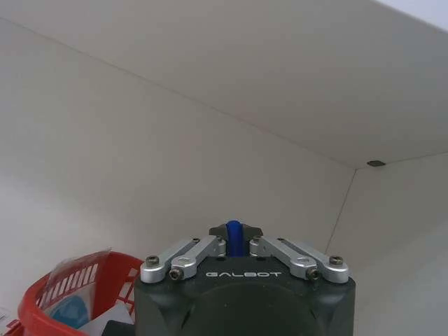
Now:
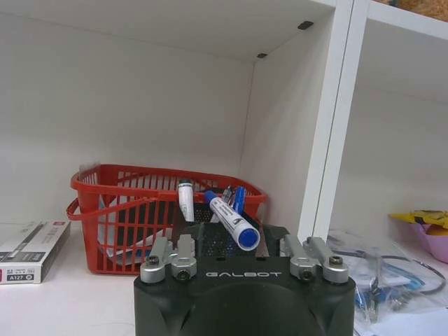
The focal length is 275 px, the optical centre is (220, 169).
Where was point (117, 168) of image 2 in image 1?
[132, 262]
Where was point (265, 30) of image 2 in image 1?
[411, 130]
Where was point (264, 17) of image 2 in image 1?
[427, 109]
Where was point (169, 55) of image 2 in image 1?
[245, 134]
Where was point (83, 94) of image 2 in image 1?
[125, 154]
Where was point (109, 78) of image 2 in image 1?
[163, 143]
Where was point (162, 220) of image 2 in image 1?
out of view
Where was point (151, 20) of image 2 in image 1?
[237, 84]
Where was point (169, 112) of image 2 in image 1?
[224, 205]
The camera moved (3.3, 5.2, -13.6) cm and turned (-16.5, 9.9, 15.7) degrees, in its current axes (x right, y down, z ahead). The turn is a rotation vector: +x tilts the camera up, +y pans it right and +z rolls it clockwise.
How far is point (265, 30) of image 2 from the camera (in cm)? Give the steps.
Match in image 1: (411, 130)
Lens distortion: small
With the camera's turn undone = (411, 130) rotated by (16.5, -9.9, -15.7) degrees = (336, 6)
Parallax in x = 336 − 265 = 71 px
Pixels from centre = 336 − 220 = 116 px
Depth = (focal length × move right − pixels from centre × move ahead) ÷ parallax = (275 × 3.3 − 116 × (-13.6)) ÷ 71 = (907.5 − (-1577.6)) ÷ 71 = 2485.1 ÷ 71 = 35.0 cm
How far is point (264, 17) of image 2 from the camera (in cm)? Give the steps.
Match in image 1: (427, 109)
Lens distortion: small
With the camera's turn undone = (427, 109) rotated by (16.5, -9.9, -15.7) degrees = (348, -21)
Parallax in x = 348 − 264 = 84 px
Pixels from centre = 348 − 220 = 128 px
Depth = (focal length × move right − pixels from centre × move ahead) ÷ parallax = (275 × 3.3 − 128 × (-13.6)) ÷ 84 = (907.5 − (-1740.8)) ÷ 84 = 2648.3 ÷ 84 = 31.5 cm
